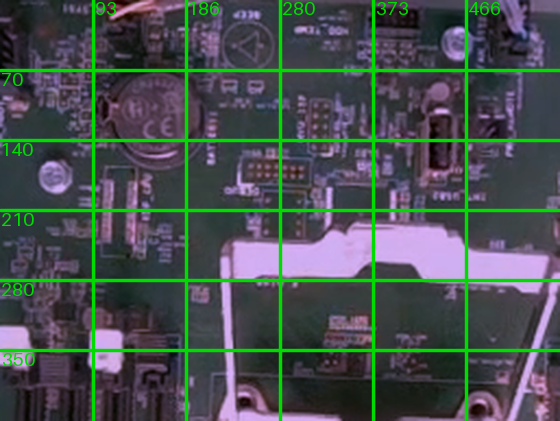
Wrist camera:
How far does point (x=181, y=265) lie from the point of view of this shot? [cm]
20.6 centimetres
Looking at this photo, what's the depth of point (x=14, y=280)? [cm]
20.7 centimetres
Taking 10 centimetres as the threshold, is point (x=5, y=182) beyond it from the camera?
Yes
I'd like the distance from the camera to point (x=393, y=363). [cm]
20.1 centimetres
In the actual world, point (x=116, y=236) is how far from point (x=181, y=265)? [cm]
1.7 centimetres
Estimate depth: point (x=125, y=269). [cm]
20.6 centimetres
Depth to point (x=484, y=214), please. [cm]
20.6 centimetres
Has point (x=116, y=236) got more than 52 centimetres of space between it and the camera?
No
